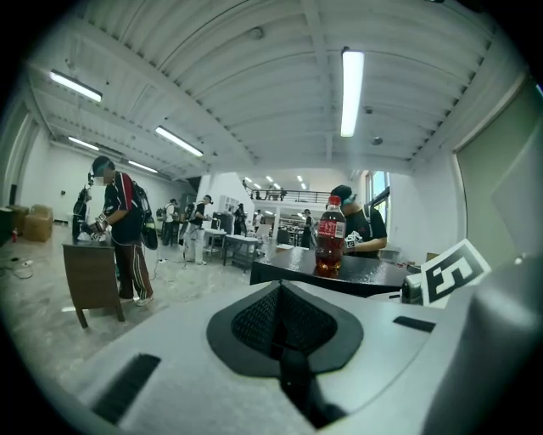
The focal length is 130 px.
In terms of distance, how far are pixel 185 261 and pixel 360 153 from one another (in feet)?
15.008

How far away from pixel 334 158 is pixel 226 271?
136.52 inches

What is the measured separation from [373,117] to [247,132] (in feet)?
7.149

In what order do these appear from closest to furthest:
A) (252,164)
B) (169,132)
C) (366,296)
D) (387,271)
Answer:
1. (366,296)
2. (387,271)
3. (169,132)
4. (252,164)

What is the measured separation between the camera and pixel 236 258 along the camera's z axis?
3502 millimetres

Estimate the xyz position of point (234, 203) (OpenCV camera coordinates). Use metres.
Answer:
(-1.536, -0.537, 4.857)

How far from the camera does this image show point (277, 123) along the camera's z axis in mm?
1880

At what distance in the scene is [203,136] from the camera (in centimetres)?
231.1

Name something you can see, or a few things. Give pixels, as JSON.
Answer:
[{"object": "person", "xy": [123, 230]}]

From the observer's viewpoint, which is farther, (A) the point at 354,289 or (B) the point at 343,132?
(B) the point at 343,132

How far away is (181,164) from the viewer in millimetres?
3637

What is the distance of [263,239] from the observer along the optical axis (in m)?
3.117

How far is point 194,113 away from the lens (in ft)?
5.190

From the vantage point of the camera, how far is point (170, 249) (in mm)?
3088

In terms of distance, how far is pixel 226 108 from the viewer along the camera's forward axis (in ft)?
5.241

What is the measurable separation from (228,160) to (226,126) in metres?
1.423

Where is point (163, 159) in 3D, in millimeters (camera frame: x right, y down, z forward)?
(-3690, -1935, 3274)

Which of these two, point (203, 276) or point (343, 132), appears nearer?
point (343, 132)
